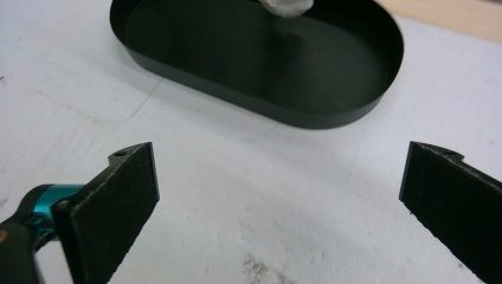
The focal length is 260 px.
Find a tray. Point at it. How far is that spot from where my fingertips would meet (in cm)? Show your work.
Where the fingertips would meet: pixel (270, 161), depth ≈ 11.2 cm
Tray: pixel (330, 116), depth ≈ 20.7 cm
Ahead = object depth - fingertip depth = 20.7 - 11.2 = 9.5 cm
Right of the fingertips ≈ 5.6 cm
Down from the fingertips ≈ -2.9 cm
Distance = sqrt(ahead^2 + right^2 + down^2) = sqrt(9.5^2 + 5.6^2 + (-2.9)^2) = 11.4 cm
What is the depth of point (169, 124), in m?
0.240
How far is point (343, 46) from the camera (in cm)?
26.5
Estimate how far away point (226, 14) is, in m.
0.293
